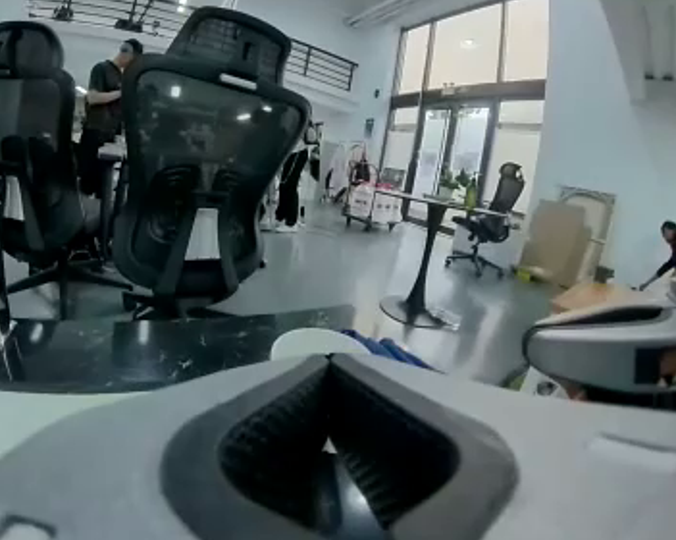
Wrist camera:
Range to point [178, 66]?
About 49.7 centimetres from the camera.
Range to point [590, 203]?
About 290.1 centimetres from the camera.
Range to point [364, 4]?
About 478.6 centimetres from the camera.
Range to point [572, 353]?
About 13.1 centimetres from the camera.
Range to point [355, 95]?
About 583.6 centimetres from the camera.
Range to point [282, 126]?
About 74.3 centimetres from the camera.
